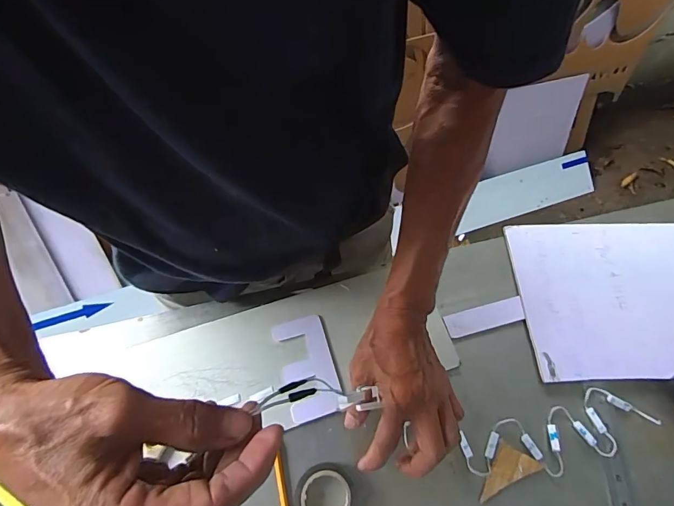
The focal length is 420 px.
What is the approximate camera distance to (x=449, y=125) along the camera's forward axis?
0.36 meters

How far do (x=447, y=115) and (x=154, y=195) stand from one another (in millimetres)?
249

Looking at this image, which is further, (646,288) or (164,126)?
(646,288)

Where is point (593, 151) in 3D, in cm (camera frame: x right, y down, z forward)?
(98.3, -38.9, 156.6)

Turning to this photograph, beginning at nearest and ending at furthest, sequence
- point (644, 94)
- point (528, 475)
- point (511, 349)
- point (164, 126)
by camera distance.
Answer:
1. point (164, 126)
2. point (528, 475)
3. point (511, 349)
4. point (644, 94)

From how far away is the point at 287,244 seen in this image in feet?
1.19

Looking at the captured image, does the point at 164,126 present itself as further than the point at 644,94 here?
No

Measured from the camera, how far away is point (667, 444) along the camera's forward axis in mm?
469

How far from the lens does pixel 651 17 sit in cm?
115.8

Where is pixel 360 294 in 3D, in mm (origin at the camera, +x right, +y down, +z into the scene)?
(29, 50, 506)

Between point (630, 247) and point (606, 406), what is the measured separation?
0.715 feet

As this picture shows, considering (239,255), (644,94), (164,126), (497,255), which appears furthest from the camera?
(644,94)

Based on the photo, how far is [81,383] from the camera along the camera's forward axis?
0.675ft

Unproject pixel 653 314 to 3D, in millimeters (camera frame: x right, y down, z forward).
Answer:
(386, 75, 505)

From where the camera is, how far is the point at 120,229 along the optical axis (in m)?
0.32

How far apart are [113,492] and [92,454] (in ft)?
0.06

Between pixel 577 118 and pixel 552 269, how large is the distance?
1.19 m

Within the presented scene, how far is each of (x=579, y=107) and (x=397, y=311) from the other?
1.42 metres

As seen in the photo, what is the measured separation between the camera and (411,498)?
43.7cm

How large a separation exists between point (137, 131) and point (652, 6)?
1509mm

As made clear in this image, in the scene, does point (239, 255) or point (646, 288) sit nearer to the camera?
point (239, 255)

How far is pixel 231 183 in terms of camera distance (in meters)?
0.28

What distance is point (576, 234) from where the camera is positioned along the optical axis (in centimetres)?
55.5
